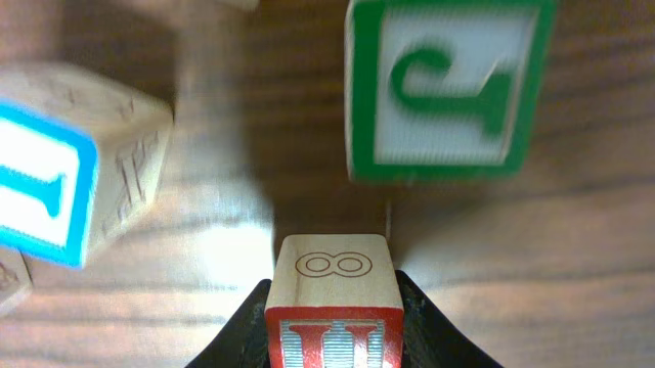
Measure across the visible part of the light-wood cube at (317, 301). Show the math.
Real span ≈ 3.0 cm
Edge pixels: (267, 301), (401, 301)
Apparent span = 401 - 267 = 134 px
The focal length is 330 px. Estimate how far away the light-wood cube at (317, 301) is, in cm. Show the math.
Distance from the camera = focal length × real span / apparent span = 330 × 3.0 / 134 = 7.4 cm
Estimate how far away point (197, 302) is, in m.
0.109
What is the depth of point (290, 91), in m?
0.082
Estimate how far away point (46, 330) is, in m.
0.116
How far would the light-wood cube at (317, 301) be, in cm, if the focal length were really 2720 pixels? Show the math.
Distance from the camera = focal length × real span / apparent span = 2720 × 3.0 / 134 = 60.9 cm
